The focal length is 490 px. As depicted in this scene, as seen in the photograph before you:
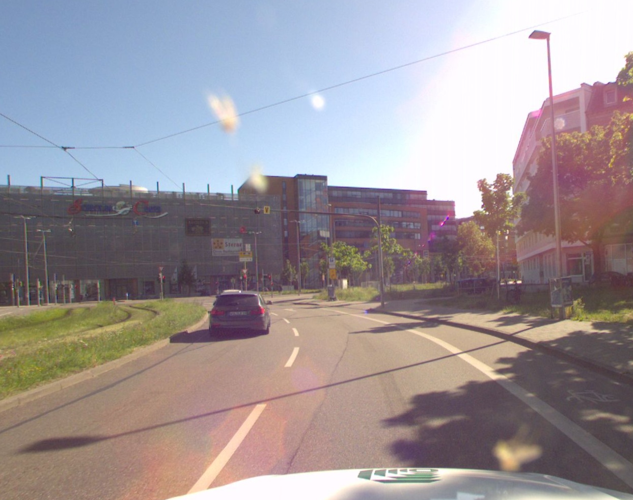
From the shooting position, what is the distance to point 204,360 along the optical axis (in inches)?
418

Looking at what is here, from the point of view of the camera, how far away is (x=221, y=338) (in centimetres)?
1515

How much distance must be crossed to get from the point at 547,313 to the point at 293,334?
8.30 m

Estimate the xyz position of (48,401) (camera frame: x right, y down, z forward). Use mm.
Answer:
(-3661, 2108, 7444)

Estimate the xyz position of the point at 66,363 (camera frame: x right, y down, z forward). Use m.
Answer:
(-4.32, 2.02, 9.45)

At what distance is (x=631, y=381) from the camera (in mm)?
6364

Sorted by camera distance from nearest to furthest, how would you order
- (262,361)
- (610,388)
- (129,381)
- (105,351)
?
(610,388) → (129,381) → (262,361) → (105,351)

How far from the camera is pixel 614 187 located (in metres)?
21.8

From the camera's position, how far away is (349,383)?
743 centimetres

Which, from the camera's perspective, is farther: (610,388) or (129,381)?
(129,381)

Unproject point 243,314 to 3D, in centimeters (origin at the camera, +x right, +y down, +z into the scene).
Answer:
(-203, 189, 1493)

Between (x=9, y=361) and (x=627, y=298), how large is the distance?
2076 centimetres

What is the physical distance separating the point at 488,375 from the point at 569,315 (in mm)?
8384

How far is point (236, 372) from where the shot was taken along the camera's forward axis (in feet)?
29.5

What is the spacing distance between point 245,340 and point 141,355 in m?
3.43

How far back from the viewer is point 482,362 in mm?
8515

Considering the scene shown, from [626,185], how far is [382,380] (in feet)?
65.8

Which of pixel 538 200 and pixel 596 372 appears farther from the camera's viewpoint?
pixel 538 200

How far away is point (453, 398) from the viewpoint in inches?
241

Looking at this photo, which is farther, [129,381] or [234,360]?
[234,360]

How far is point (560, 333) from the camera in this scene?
422 inches

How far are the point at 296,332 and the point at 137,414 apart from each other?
10160 mm

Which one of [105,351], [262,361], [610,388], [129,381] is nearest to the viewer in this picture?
[610,388]
